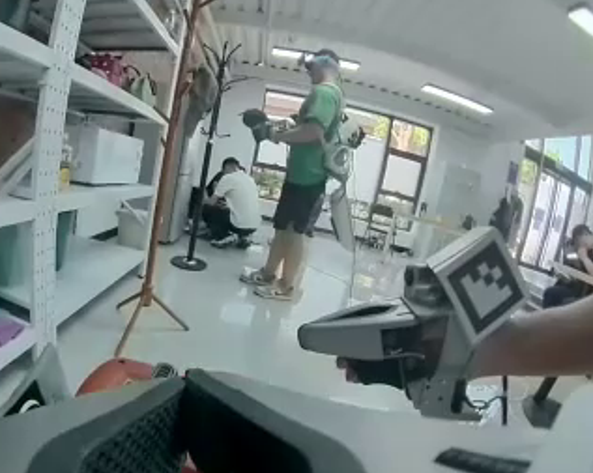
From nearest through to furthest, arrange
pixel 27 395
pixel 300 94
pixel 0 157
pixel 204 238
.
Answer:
1. pixel 27 395
2. pixel 0 157
3. pixel 204 238
4. pixel 300 94

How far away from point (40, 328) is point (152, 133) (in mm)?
1879

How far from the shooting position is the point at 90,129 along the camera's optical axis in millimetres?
886

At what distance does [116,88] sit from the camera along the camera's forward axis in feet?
2.77

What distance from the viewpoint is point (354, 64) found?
3625 millimetres

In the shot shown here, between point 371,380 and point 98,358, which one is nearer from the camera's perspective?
point 371,380

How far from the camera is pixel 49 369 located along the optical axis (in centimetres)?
32.0

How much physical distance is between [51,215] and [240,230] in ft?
7.22

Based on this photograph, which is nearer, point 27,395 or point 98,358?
point 27,395

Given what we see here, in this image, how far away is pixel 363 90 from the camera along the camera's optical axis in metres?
5.16

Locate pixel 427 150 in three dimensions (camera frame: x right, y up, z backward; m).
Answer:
(2.562, 1.601, -5.551)

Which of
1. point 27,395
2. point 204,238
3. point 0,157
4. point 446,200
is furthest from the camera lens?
point 446,200

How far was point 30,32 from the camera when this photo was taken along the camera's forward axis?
791 millimetres

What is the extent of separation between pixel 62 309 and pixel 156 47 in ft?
4.93

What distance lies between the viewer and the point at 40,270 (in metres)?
0.59

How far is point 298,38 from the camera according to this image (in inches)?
141.36

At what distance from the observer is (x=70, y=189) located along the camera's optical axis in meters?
0.80

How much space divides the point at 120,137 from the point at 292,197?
3.706 ft

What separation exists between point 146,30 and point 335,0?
2.56 metres

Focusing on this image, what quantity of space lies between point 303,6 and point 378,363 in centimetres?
383.3

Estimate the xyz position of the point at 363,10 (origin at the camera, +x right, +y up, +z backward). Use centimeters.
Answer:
(94.2, 249.2, -287.8)

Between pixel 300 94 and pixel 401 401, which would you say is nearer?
pixel 401 401

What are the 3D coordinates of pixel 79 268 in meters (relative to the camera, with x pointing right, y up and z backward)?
(-1.030, -0.159, -1.082)
